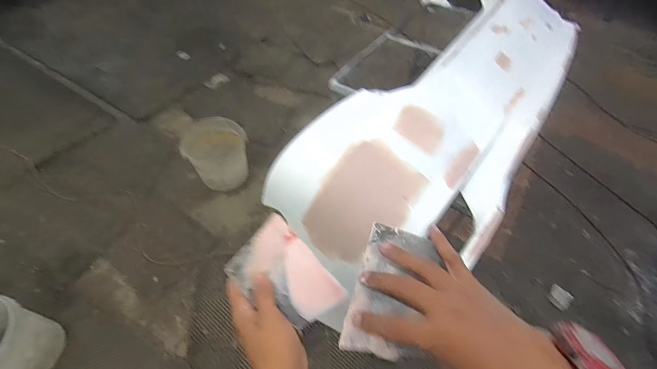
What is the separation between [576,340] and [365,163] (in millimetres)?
468

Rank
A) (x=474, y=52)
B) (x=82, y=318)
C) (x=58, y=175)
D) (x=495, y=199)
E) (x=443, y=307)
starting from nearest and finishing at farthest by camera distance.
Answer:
(x=443, y=307), (x=495, y=199), (x=474, y=52), (x=82, y=318), (x=58, y=175)

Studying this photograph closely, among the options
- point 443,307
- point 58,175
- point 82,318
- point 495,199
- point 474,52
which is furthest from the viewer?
point 58,175

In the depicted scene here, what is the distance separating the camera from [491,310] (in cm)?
28.1

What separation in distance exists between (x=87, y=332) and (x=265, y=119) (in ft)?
5.067

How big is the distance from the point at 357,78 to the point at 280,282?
2.161 metres

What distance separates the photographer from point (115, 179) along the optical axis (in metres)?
1.788

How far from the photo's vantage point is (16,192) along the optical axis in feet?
5.361

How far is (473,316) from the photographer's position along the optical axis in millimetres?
273

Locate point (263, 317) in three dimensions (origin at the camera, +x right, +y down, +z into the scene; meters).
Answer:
(-0.074, 0.152, 0.354)

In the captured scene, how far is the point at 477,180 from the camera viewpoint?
26.55 inches

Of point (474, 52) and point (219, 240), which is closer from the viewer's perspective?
point (474, 52)

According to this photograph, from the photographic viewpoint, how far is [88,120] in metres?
2.013

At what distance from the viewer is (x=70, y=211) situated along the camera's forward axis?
163.8cm

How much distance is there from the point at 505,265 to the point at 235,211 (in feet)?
4.809

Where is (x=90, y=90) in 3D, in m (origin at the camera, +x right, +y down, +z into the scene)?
(-1.693, -0.670, 2.207)

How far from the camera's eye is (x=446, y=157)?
0.688m

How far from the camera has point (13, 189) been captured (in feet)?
5.356

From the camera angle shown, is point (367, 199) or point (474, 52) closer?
point (367, 199)

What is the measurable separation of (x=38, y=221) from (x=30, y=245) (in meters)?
0.132

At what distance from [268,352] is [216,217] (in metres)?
1.471

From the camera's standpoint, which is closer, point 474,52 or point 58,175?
point 474,52

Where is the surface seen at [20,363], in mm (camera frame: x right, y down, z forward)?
(-1125, 654, 1134)
